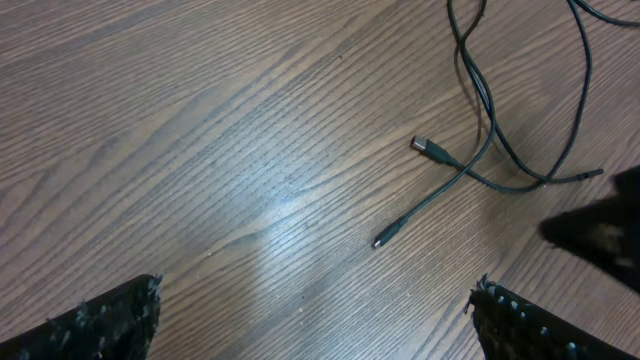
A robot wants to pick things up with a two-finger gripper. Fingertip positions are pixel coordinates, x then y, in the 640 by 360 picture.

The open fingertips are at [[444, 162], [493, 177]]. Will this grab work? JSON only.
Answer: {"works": false, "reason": "blocked"}

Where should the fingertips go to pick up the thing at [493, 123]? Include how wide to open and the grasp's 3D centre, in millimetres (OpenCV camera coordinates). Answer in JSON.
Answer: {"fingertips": [[475, 122], [496, 152]], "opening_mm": 37, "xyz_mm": [170, -44, 333]}

